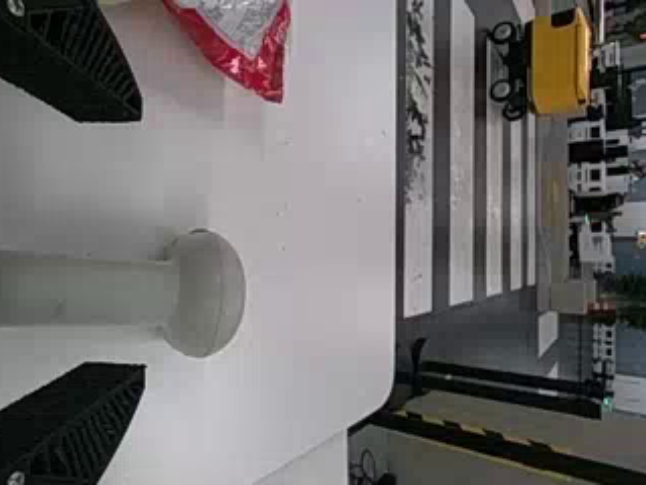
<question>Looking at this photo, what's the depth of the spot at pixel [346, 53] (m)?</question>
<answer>0.449</answer>
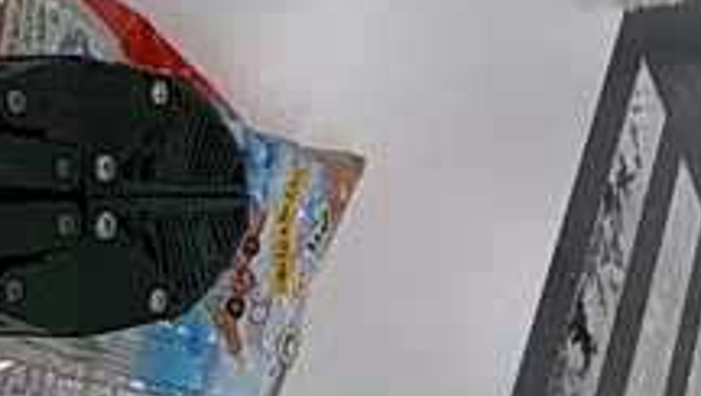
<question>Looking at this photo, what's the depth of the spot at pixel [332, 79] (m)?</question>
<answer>0.301</answer>
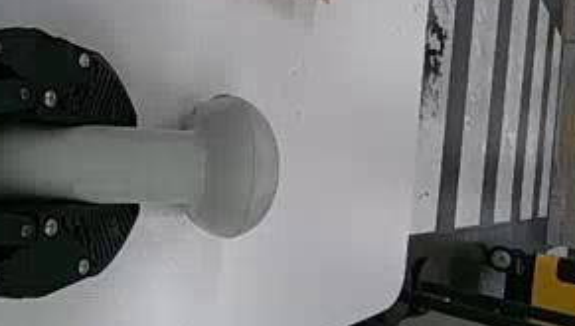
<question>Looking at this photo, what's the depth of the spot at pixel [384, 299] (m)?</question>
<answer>0.457</answer>
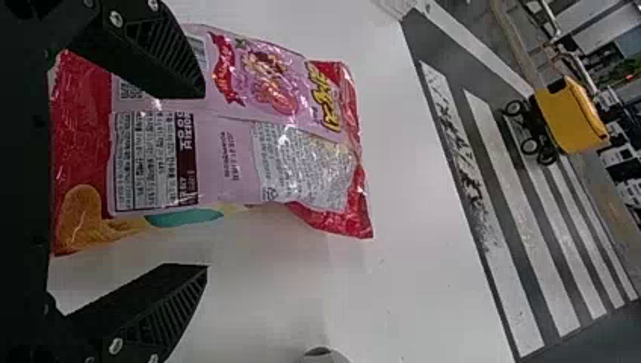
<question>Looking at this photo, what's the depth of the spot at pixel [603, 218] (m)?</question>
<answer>5.024</answer>
